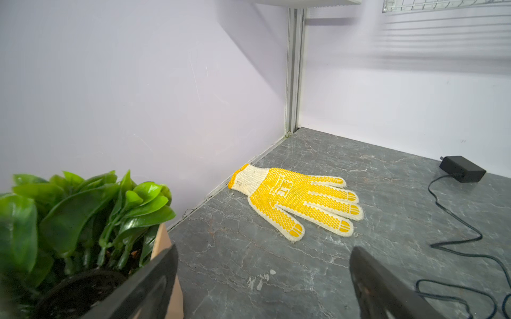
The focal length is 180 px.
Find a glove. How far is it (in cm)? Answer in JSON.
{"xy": [281, 191], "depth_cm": 33.3}
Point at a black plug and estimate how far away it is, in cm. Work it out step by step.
Pixel: (467, 173)
Endpoints: (455, 179), (467, 159)
Size in the image = sqrt((467 - 455)^2 + (179 - 159)^2) = 23 px
Actual size ≈ 4.3 cm
Distance = focal length * actual size / size in the image = 180 * 4.3 / 23 = 33.7 cm
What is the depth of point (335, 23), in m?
0.437
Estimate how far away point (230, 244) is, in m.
0.262
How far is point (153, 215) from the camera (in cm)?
12.7
